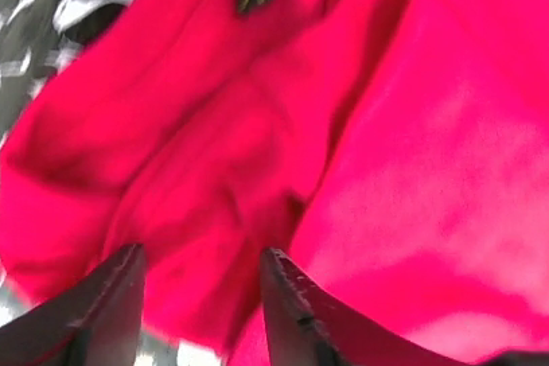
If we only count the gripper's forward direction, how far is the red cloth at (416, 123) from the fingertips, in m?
0.03 m
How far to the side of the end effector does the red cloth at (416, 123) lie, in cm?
right 6 cm
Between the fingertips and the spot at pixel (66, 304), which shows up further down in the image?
the spot at pixel (66, 304)
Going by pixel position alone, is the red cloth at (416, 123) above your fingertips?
yes
